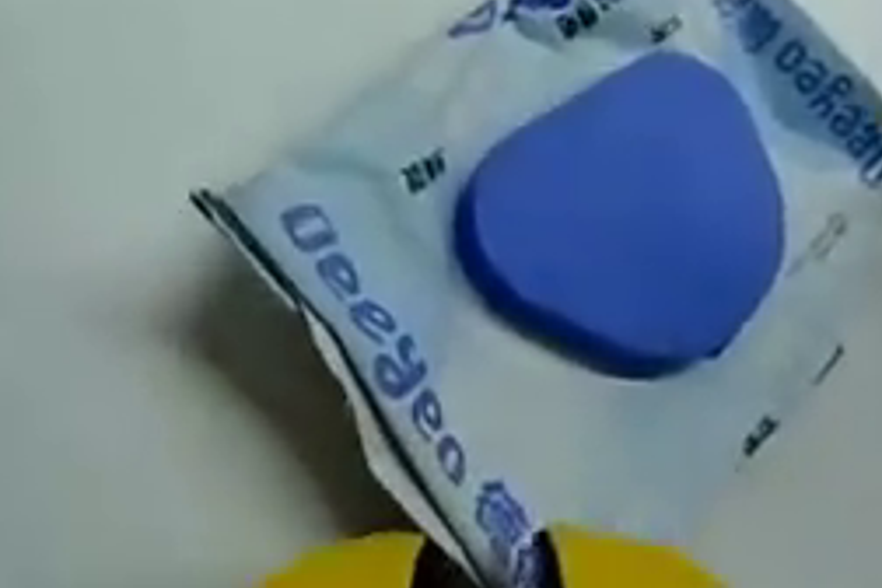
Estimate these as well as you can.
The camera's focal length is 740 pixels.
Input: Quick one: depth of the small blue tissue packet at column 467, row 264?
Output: Roughly 16.0 cm.
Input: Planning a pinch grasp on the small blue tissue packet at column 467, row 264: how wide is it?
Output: Best guess: 13.6 cm.
